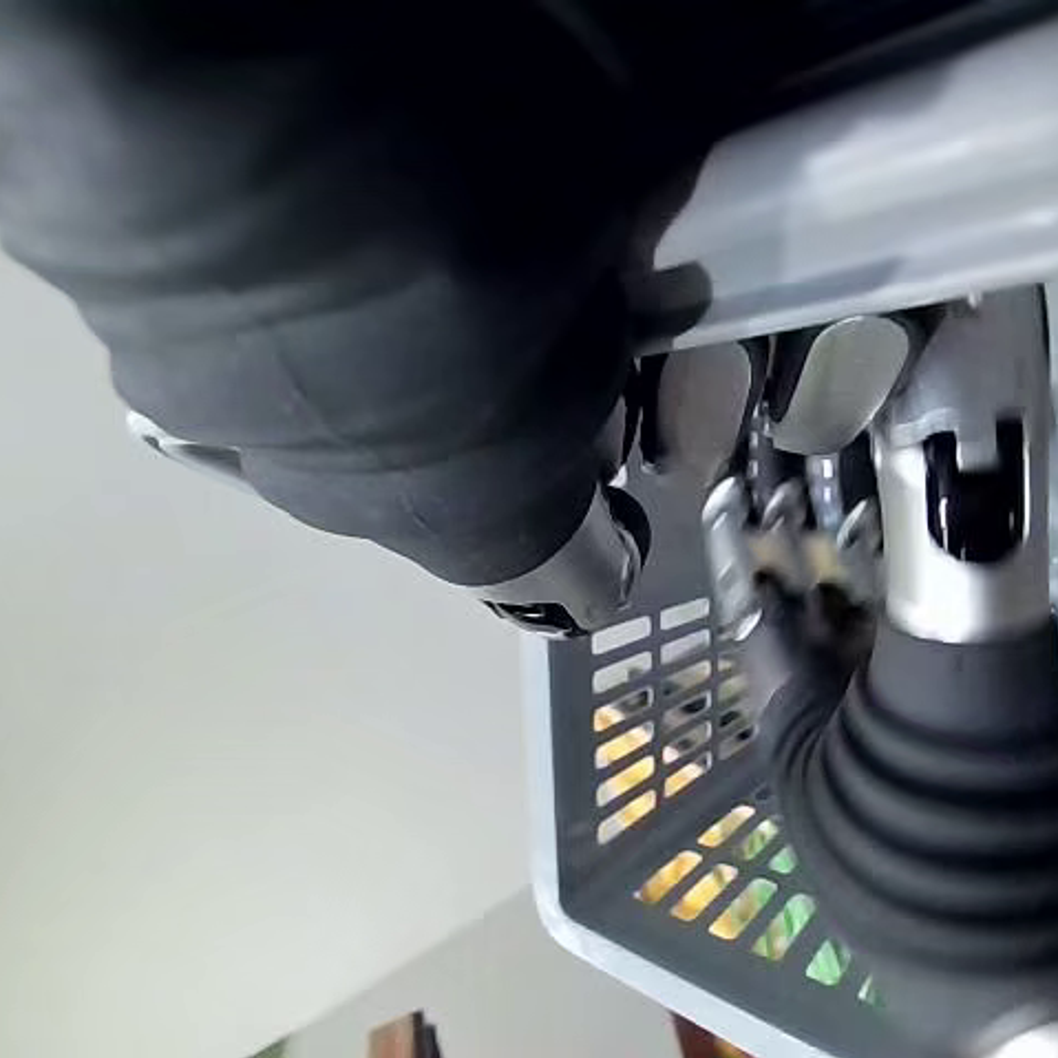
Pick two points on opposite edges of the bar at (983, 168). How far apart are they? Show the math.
Actual size ≈ 2.1 cm
Opposite edges: (960, 56), (1008, 283)
Apparent size = sqrt((1008 - 960)^2 + (283 - 56)^2) = 232 px
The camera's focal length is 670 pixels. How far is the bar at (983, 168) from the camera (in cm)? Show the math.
Depth = focal length * actual size / apparent size = 670 * 2.1 / 232 = 6.1 cm
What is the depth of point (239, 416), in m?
0.065
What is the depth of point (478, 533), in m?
0.083
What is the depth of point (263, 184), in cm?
4.2
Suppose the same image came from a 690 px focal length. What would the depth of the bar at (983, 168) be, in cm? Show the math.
Depth = focal length * actual size / apparent size = 690 * 2.1 / 232 = 6.2 cm
